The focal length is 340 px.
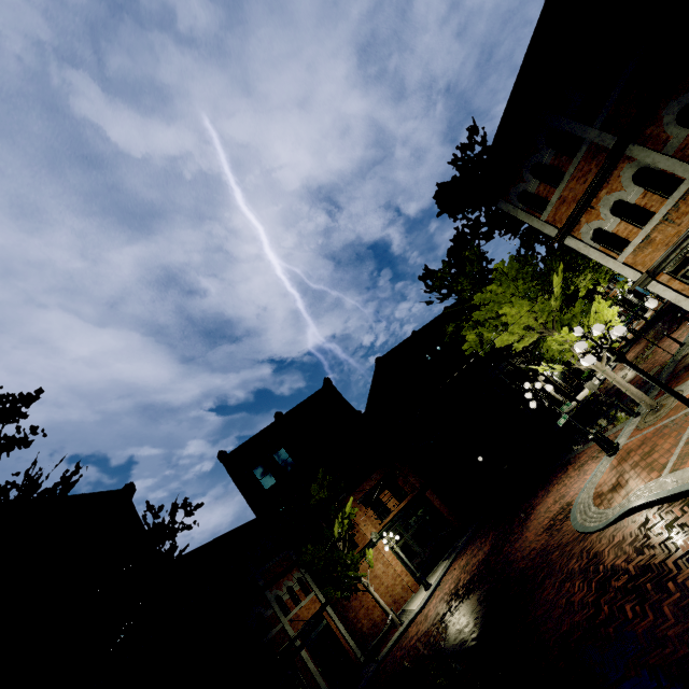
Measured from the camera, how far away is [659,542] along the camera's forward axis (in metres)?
6.93

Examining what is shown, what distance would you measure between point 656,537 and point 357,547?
19518mm

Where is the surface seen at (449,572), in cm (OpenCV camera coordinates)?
(592, 1285, 1944)

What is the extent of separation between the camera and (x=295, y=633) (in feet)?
58.7

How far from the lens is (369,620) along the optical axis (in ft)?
68.0

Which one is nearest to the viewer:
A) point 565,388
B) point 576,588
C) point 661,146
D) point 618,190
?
point 576,588

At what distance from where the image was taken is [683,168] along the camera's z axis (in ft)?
29.5

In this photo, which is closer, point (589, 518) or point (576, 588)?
point (576, 588)

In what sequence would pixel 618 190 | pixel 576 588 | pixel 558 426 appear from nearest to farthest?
pixel 576 588
pixel 618 190
pixel 558 426

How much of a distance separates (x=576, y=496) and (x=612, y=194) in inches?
408

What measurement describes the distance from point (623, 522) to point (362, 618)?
59.6 feet

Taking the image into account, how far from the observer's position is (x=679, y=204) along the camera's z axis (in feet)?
31.1

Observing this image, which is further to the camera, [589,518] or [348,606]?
[348,606]

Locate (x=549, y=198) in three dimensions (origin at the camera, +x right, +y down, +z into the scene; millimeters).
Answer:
(7088, -5042, 11906)

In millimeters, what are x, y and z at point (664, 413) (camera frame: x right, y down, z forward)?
(10604, 2299, 11406)

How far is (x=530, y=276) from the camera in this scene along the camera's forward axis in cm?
1388

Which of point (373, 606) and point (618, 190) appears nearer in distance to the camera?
point (618, 190)

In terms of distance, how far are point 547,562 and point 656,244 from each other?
10.1 metres

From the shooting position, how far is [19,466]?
75.8 meters

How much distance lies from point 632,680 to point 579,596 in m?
2.91

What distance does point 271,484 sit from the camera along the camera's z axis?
993 inches

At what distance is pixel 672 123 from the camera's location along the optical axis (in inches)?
347

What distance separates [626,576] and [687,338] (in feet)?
49.6
